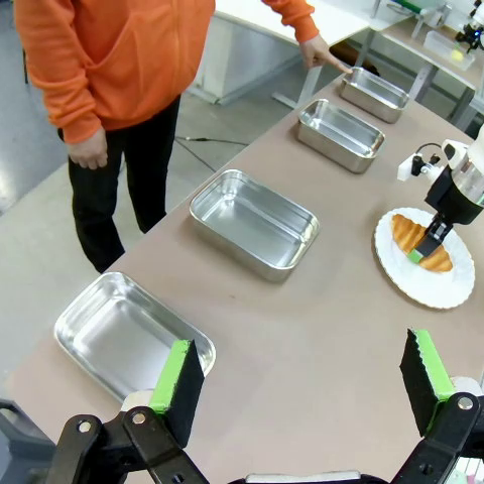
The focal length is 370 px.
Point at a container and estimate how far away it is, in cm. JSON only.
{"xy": [342, 148], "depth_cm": 70.3}
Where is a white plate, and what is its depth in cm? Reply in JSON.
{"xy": [437, 289], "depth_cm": 60.7}
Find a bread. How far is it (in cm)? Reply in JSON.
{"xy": [407, 232], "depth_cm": 64.6}
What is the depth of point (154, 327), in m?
0.452
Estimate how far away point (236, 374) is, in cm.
46.0
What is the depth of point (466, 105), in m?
1.772
